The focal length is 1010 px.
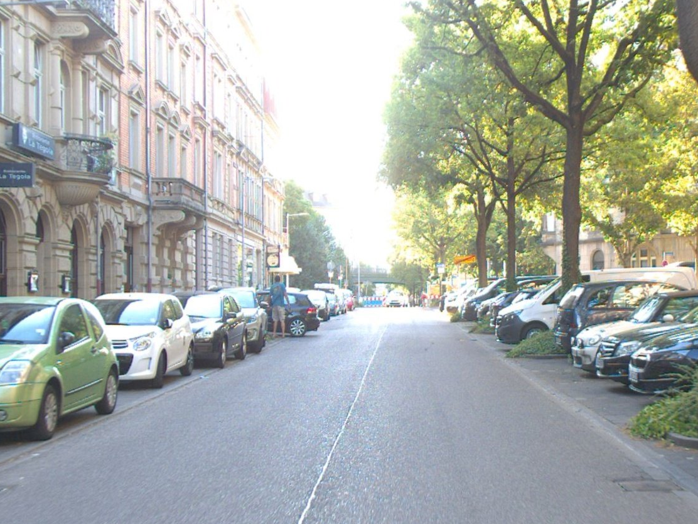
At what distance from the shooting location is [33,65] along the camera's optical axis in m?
26.3

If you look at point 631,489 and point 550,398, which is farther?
point 550,398

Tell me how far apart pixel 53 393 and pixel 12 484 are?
8.69 ft

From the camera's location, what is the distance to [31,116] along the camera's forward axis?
25856 mm

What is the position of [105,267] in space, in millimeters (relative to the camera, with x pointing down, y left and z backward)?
(192, 7655, -32862)

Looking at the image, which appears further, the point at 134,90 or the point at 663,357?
the point at 134,90

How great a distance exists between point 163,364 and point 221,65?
3545 cm

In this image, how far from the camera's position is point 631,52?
19319 mm

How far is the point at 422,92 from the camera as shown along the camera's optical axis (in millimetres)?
34262

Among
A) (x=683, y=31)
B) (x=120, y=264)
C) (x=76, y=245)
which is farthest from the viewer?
(x=120, y=264)

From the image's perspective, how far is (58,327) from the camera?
11.7m

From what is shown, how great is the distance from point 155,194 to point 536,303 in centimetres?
1733

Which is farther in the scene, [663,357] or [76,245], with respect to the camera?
[76,245]

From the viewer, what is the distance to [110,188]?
32662 millimetres

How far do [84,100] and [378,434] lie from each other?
72.4 feet

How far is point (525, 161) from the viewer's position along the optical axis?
35780mm

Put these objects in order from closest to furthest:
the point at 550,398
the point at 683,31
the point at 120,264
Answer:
the point at 683,31, the point at 550,398, the point at 120,264

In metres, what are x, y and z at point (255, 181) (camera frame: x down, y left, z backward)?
(-4.70, 5.72, -63.21)

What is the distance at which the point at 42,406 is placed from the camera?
426 inches

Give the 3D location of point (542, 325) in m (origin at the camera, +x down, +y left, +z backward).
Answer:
(1.47, -4.69, -24.36)

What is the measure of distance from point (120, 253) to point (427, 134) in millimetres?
10491

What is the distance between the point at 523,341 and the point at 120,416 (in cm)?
1208

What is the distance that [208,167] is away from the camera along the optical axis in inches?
1880
